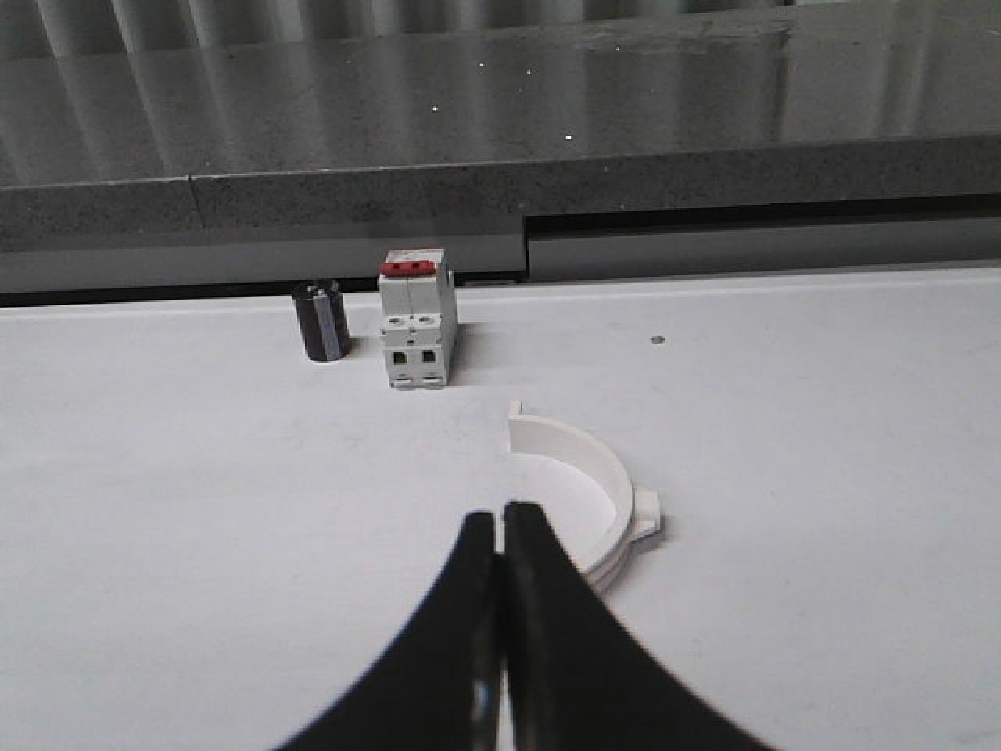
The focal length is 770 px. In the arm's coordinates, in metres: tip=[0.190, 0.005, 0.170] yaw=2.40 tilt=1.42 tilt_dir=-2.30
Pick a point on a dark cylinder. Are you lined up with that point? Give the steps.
Dark cylinder: at (318, 298)
Going straight down, the gripper lands: below the image
Error right in the image: about -0.127 m
Error up in the image: about 0.352 m
Image right, in the arm's axes = (cos(yaw), sin(yaw)) = (cos(2.40), sin(2.40)) = (-0.737, 0.675)
Image up, in the arm's axes = (-sin(yaw), cos(yaw)) = (-0.675, -0.737)
Move = error right * image right + error up * image up = -0.127 * (-0.737, 0.675) + 0.352 * (-0.675, -0.737) = (-0.144, -0.345) m
Goal = tip + move = (0.190, 0.005) + (-0.144, -0.345) = (0.046, -0.340) m
Length of the move = sqrt((-0.144)^2 + (-0.345)^2) = 0.374 m
Lined up (within 0.02 m)? 0.374 >= 0.02, so no
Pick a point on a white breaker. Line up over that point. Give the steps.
White breaker: at (418, 329)
Going straight down, the gripper lands: below the image
Error right in the image: about -0.061 m
Error up in the image: about 0.311 m
Image right, in the arm's axes = (cos(yaw), sin(yaw)) = (cos(2.40), sin(2.40)) = (-0.737, 0.675)
Image up, in the arm's axes = (-sin(yaw), cos(yaw)) = (-0.675, -0.737)
Move = error right * image right + error up * image up = -0.061 * (-0.737, 0.675) + 0.311 * (-0.675, -0.737) = (-0.165, -0.270) m
Goal = tip + move = (0.190, 0.005) + (-0.165, -0.270) = (0.025, -0.265) m
Length of the move = sqrt((-0.165)^2 + (-0.270)^2) = 0.316 m
Already lined up (within 0.02 m)? 0.316 >= 0.02, so no
